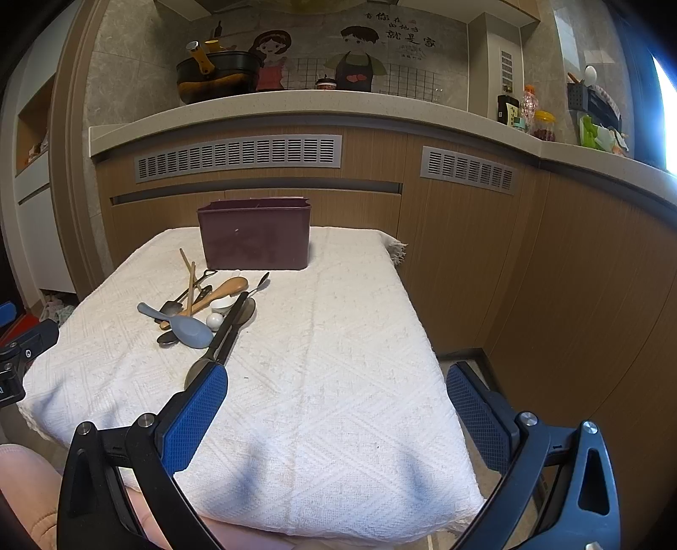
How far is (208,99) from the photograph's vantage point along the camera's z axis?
0.60 metres

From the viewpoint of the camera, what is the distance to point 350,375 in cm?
24.0

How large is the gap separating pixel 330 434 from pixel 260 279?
0.27 metres

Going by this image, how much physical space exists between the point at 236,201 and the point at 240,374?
0.32 metres

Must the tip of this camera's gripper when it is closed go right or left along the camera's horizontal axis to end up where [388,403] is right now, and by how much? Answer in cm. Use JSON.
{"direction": "right", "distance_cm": 4.4}

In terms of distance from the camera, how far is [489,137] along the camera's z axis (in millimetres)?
479

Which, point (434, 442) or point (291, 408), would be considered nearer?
point (434, 442)

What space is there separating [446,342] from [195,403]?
2.883ft

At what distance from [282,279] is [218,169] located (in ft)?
1.25

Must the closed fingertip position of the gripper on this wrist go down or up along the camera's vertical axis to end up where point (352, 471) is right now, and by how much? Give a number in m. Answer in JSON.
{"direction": "down", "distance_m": 0.097}

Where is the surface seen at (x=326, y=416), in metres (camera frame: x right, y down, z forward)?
(-0.009, 0.107, 0.198)

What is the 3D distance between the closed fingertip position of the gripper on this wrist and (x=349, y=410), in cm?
10.2

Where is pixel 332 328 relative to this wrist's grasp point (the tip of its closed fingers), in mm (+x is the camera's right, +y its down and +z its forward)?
(-6, 11, 170)

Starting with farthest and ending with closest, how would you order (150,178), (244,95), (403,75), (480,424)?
(403,75), (150,178), (244,95), (480,424)

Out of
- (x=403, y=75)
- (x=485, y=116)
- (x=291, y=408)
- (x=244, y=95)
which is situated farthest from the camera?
(x=403, y=75)

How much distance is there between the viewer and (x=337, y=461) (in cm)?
16.3

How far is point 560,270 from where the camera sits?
0.49 meters

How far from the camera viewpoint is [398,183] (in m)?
0.58

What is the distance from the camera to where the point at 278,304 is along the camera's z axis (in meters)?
0.34

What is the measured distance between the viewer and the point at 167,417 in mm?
64

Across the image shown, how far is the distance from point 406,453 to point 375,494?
0.04 m

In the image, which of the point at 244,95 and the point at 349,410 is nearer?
the point at 349,410

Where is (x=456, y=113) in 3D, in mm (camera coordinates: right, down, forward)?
(276, -403, 456)

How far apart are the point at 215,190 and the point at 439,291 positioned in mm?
677

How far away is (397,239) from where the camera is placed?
646 millimetres

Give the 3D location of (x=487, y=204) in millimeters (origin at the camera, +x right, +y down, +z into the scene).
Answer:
(403, -221, 590)

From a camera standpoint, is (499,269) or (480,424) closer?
(480,424)
